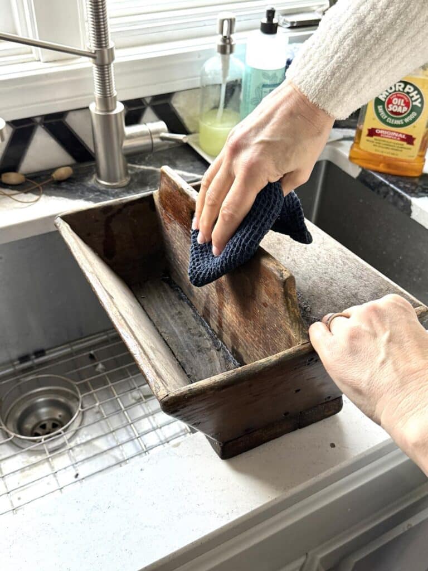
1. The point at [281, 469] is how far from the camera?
About 89.8 centimeters.
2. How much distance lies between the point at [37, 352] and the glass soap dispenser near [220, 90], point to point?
About 46.9 centimeters.
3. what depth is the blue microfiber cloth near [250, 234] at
About 87.3 centimeters.
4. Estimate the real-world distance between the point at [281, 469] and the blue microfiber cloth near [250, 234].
About 25.7 centimeters.
